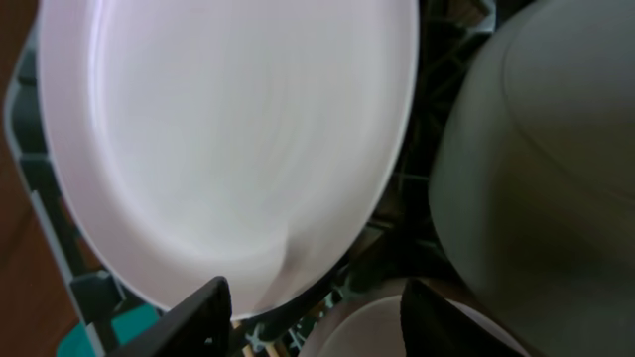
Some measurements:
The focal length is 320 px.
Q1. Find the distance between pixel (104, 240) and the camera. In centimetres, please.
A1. Maybe 15.6 cm.

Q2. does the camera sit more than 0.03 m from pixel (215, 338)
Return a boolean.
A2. True

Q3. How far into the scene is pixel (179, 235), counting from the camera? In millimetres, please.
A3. Estimated at 157 mm.

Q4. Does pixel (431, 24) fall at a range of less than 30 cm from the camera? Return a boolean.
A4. True

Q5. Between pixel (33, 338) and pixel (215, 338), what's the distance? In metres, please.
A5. Somewhere around 0.586 m.

